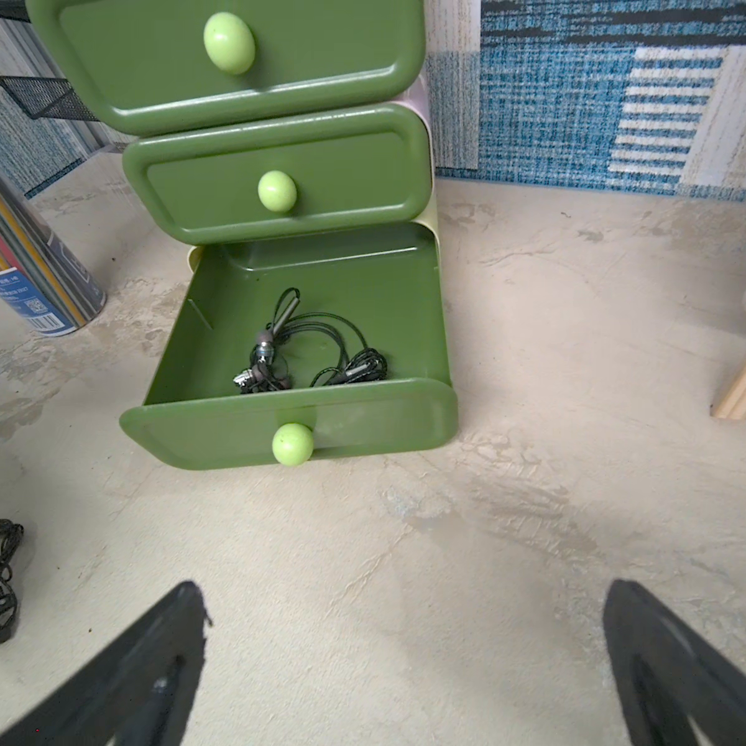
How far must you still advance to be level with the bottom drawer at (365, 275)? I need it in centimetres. 32.4
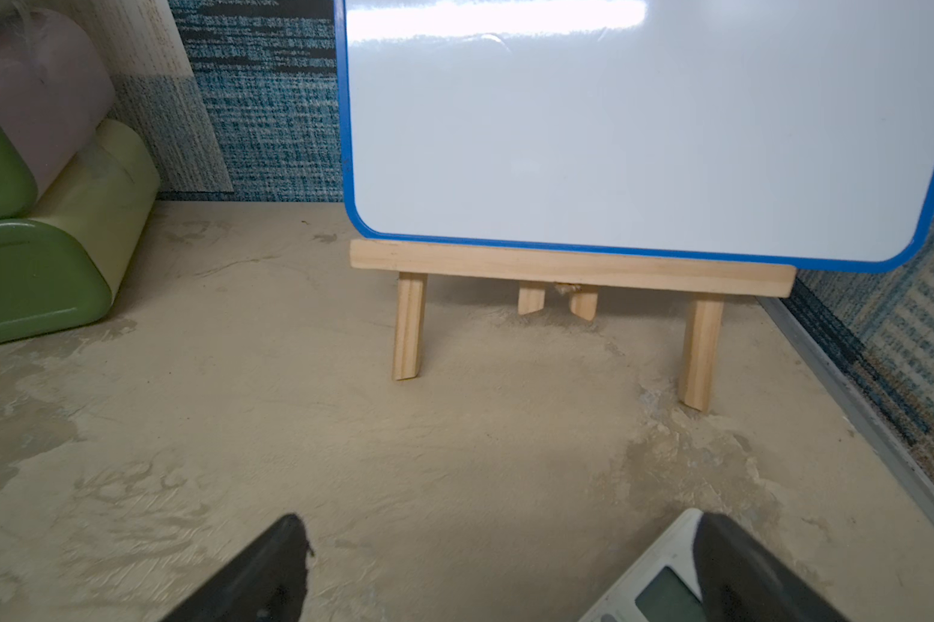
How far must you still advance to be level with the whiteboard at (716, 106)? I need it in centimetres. 15.4
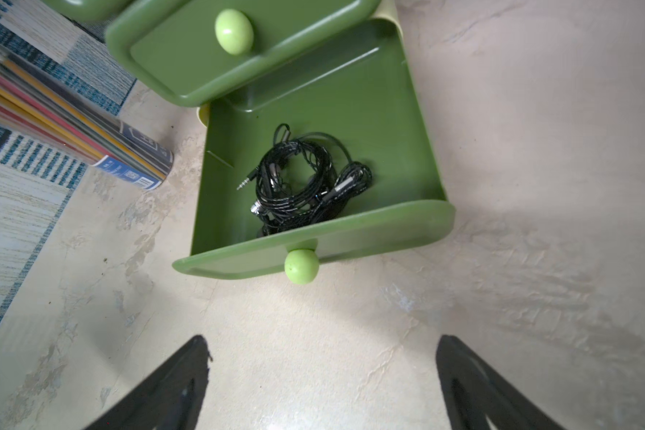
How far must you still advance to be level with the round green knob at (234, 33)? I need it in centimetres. 13.6
